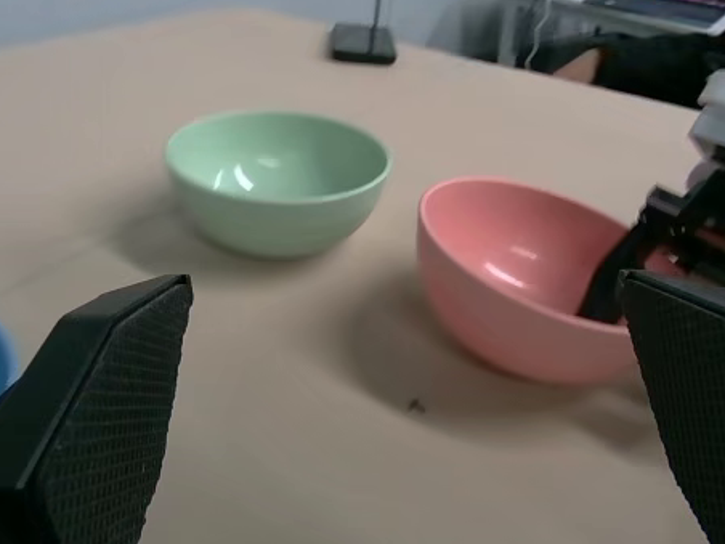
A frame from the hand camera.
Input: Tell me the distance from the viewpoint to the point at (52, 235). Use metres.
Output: 0.380
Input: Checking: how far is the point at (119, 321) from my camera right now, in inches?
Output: 3.0
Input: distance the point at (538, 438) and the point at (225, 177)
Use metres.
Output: 0.255
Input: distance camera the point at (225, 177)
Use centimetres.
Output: 41.7
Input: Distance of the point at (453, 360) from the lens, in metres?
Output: 0.316
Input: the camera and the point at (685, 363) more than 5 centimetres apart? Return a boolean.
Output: true
